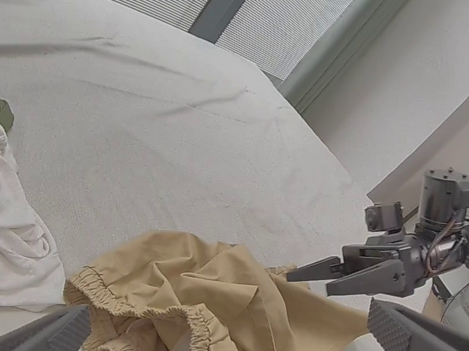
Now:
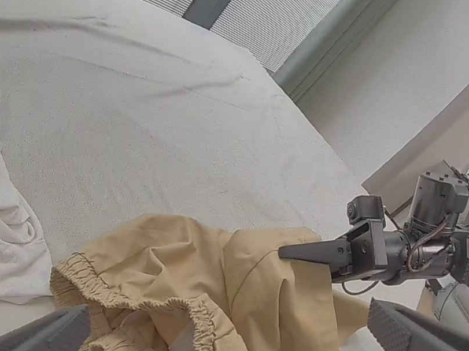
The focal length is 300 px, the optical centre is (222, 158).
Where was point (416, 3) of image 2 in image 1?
[419, 11]
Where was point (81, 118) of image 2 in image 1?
[90, 139]
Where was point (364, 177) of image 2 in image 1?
[369, 187]
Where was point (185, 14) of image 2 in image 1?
[192, 27]
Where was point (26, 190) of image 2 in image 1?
[41, 209]
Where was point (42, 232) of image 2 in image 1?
[56, 247]
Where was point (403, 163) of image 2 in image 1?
[410, 171]
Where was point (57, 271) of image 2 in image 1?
[70, 282]
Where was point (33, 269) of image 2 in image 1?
[48, 281]
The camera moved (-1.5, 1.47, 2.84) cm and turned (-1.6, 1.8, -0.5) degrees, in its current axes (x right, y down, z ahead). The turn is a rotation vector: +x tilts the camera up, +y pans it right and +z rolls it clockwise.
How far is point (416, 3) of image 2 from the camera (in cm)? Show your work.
Same point in image 1: (419, 11)
Lens distortion: too large to triangulate
Estimated depth: about 174.4 cm
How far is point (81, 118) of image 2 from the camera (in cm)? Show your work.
Same point in image 1: (90, 139)
Lens distortion: too large to triangulate
Estimated depth: about 42.6 cm
